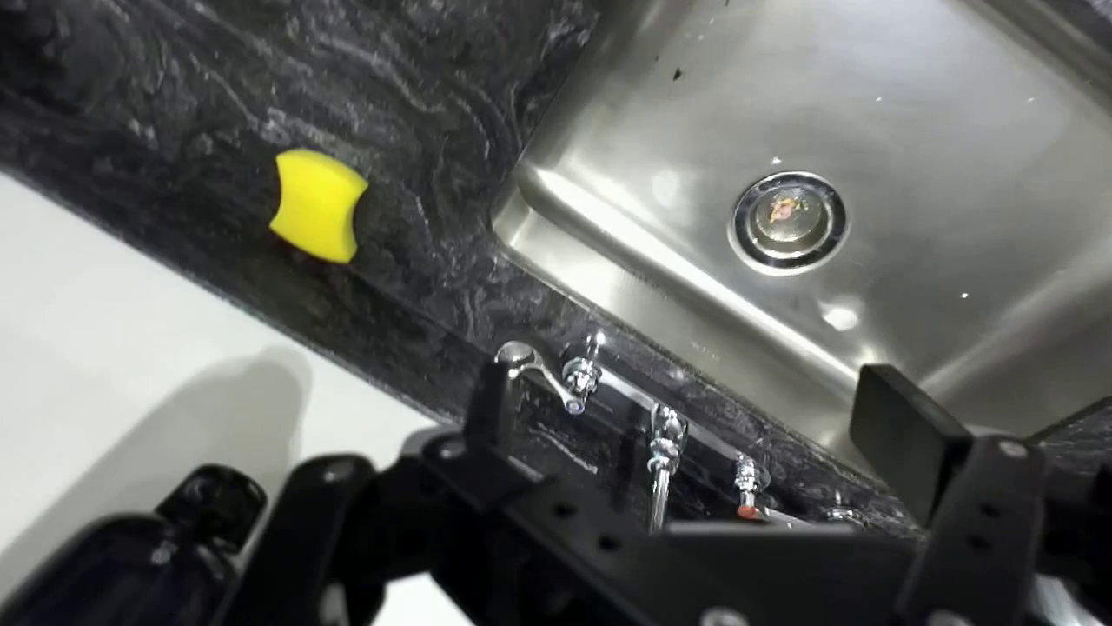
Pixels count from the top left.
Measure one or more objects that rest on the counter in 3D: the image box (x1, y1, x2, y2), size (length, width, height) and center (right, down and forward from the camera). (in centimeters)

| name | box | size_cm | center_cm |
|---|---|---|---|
| yellow sponge | [270, 149, 368, 263] | [8.6, 8.2, 2.8] | [-21.6, -10.0, 58.4] |

